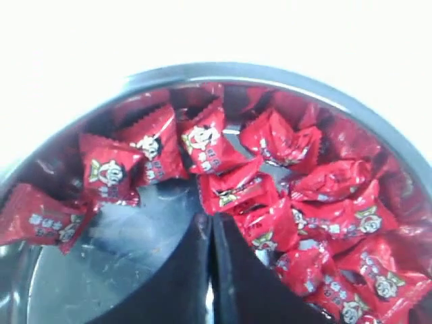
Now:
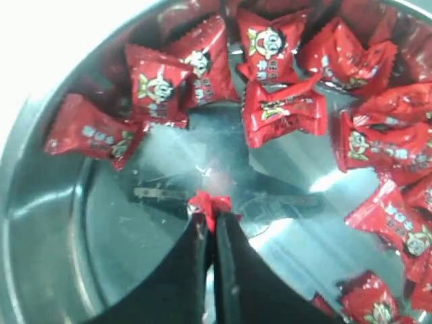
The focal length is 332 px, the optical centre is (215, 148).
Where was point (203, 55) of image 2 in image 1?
[154, 140]
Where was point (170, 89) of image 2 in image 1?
[122, 172]
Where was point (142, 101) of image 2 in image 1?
[93, 184]
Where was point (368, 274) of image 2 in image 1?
out of view
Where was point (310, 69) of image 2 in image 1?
[252, 148]
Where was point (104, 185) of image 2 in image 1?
[50, 272]
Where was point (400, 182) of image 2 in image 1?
[334, 251]
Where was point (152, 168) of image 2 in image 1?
[101, 249]
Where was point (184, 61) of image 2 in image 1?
[136, 145]
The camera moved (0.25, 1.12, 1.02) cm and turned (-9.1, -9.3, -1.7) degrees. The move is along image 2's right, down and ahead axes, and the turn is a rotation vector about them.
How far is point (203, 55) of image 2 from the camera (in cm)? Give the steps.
Same point in image 1: (154, 140)
Lens distortion: small
With the camera's turn undone = (154, 140) rotated by (9.1, 9.3, 1.7) degrees = (209, 86)
Disparity in y = 86 - 55 = 31 px
Pixels from centre = 86 - 148 = -62 px
Depth = (focal length * move down - pixels from centre * move ahead) / disparity = (332 * 1.12 - (-62) * 1.02) / 31 = (371.84 - (-63.24)) / 31 = 435.08 / 31 = 14.0 cm
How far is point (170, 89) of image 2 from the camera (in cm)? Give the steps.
Same point in image 1: (122, 172)
Lens distortion: small
With the camera's turn undone = (122, 172) rotated by (9.1, 9.3, 1.7) degrees = (178, 117)
Disparity in y = 117 - 89 = 28 px
Pixels from centre = 117 - 148 = -31 px
Depth = (focal length * move down - pixels from centre * move ahead) / disparity = (332 * 1.12 - (-31) * 1.02) / 28 = (371.84 - (-31.62)) / 28 = 403.46 / 28 = 14.4 cm
